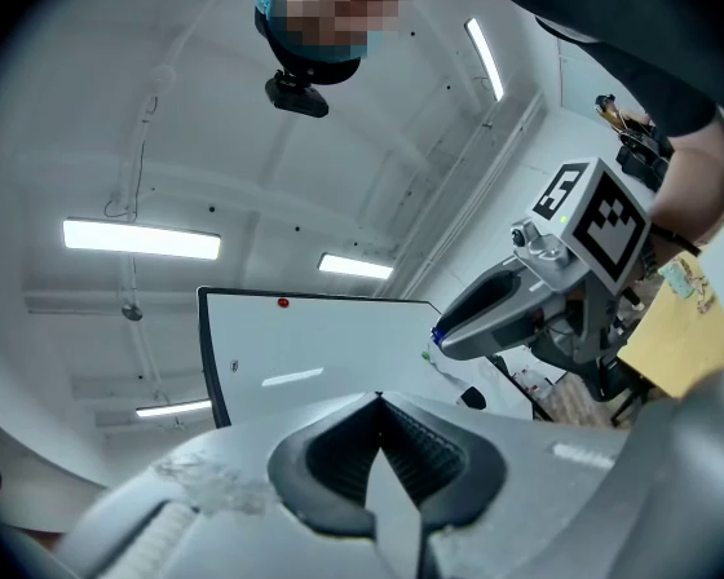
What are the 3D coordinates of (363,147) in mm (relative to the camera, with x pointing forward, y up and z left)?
(2295, 1903, -6)

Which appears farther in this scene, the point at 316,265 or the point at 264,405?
the point at 316,265

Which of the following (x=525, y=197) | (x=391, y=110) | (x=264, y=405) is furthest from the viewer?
(x=525, y=197)

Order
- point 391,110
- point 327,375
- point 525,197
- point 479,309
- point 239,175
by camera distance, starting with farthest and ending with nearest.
point 525,197 > point 391,110 > point 239,175 > point 327,375 > point 479,309

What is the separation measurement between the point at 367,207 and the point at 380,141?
994 mm

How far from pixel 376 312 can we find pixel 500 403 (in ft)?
2.160

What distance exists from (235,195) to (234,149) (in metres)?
0.504

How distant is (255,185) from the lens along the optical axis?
6.336 ft

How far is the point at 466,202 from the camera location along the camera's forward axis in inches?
126.89

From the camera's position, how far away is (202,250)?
1278 mm

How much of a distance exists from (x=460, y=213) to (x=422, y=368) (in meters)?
3.562

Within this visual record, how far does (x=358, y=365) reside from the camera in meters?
0.473

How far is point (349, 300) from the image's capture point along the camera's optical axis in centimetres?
74.1

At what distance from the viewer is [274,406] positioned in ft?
0.926

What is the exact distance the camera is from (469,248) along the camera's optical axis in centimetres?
329.8

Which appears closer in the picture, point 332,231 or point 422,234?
point 332,231

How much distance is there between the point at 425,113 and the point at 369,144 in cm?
111.6

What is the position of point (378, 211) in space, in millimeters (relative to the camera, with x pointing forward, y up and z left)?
(3107, 1303, -260)

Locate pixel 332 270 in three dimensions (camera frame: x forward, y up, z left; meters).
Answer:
(2.253, 0.218, 0.338)

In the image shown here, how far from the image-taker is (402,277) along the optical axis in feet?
12.901

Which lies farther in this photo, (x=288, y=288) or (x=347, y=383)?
(x=288, y=288)

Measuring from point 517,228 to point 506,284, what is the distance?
5.6 cm

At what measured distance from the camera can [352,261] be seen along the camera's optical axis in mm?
2356
